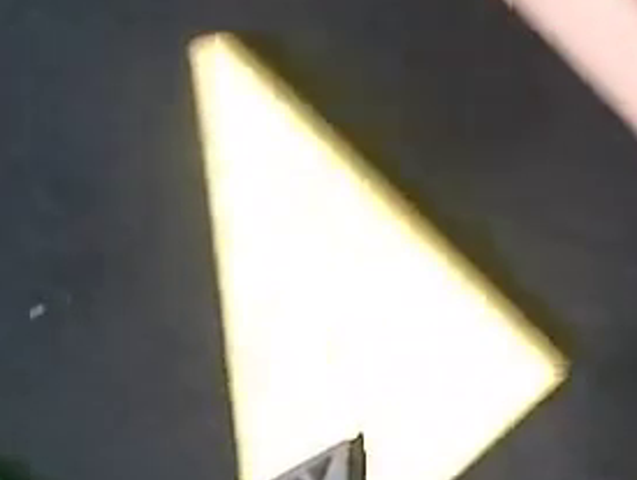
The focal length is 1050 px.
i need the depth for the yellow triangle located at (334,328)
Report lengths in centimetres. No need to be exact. 16
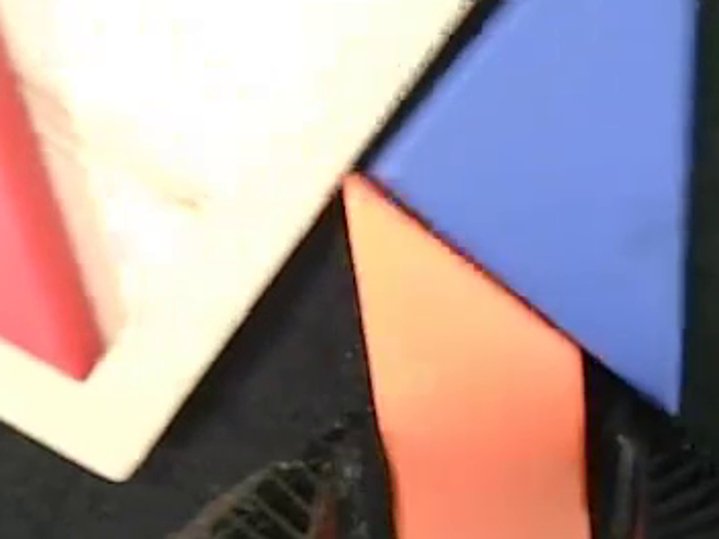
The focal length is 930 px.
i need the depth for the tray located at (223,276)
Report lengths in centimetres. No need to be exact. 11
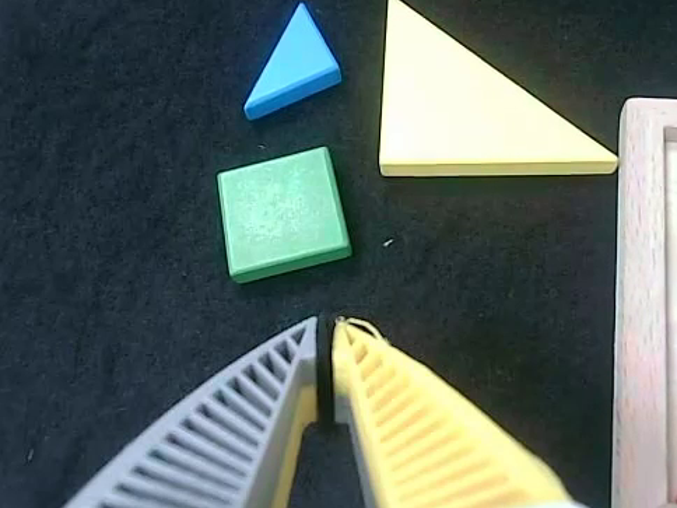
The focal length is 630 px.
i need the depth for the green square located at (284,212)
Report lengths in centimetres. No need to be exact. 19
